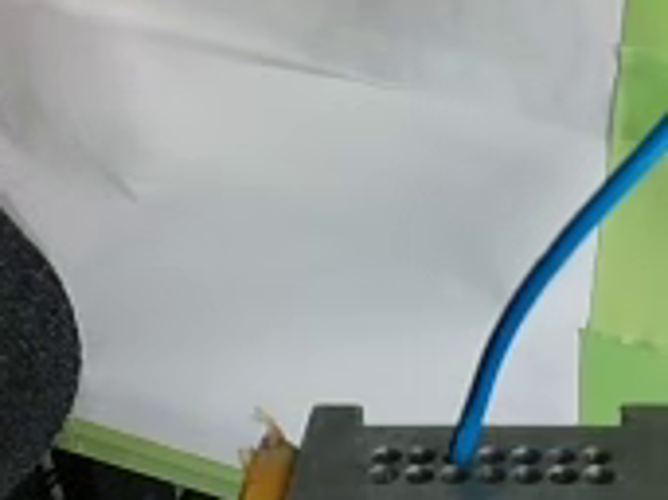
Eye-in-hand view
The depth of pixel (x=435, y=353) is 381 millimetres.
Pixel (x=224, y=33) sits 358 millimetres from the camera.
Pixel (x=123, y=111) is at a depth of 407 millimetres.
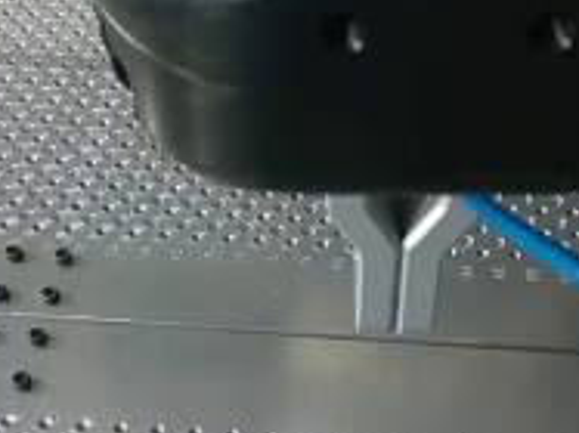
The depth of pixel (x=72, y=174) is 631 millimetres.
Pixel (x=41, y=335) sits 537 millimetres from the camera.
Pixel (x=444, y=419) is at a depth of 500 millimetres.
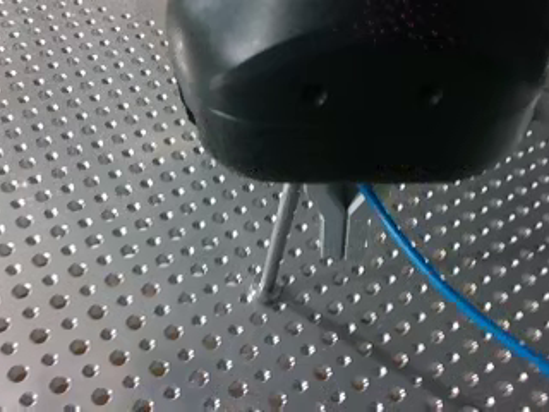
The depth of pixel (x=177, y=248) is 305 millimetres.
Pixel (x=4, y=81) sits 369 millimetres from the camera.
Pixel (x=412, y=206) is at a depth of 352 millimetres.
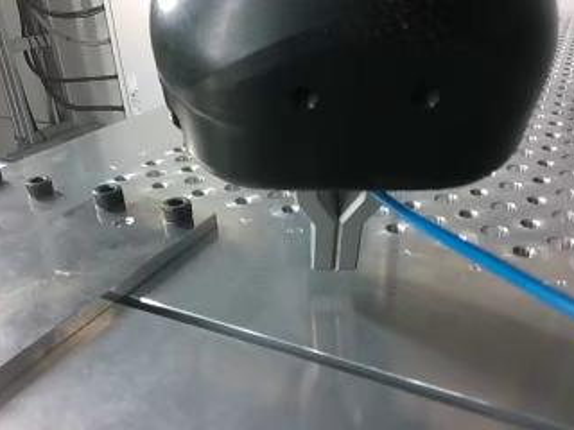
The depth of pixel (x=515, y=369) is 120 millimetres.
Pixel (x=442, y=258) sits 164 millimetres from the camera.
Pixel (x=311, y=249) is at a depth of 172 millimetres.
